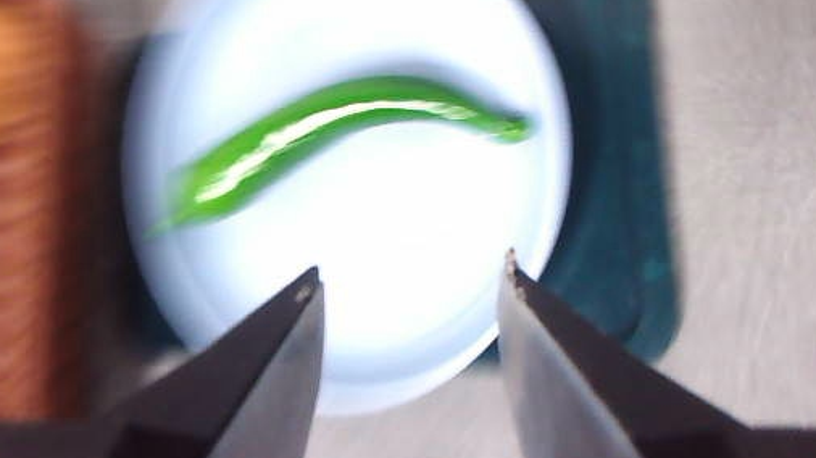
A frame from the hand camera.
### With the camera turning leftward, would whatever is at the centre of the current view leave the shot later or earlier than the pepper @ (223,179)?
earlier

### Suppose the picture is rotated 270 degrees counterclockwise. Is the pepper @ (223,179) then in the bottom or top half?
top

